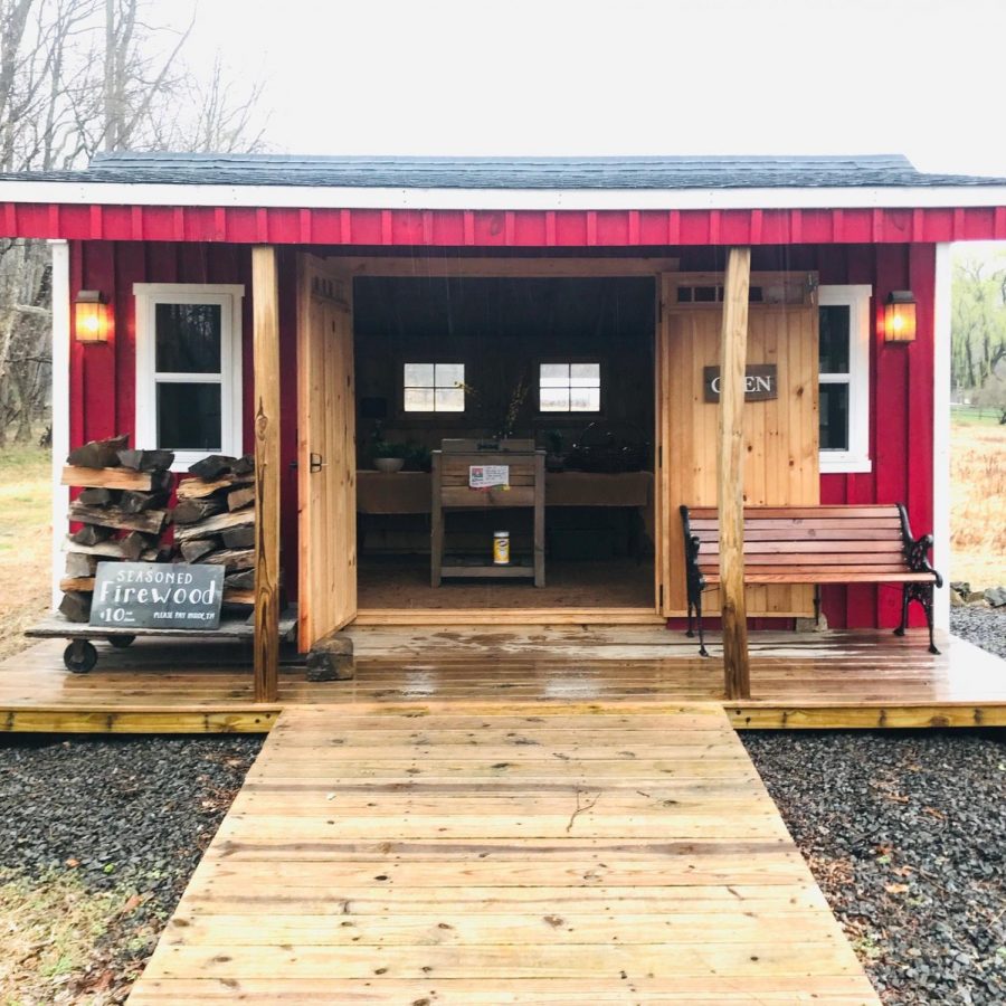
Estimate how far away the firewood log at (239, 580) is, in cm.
506.6
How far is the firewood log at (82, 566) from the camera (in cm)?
510.9
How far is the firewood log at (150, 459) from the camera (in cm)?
507.8
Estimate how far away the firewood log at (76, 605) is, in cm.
508.2
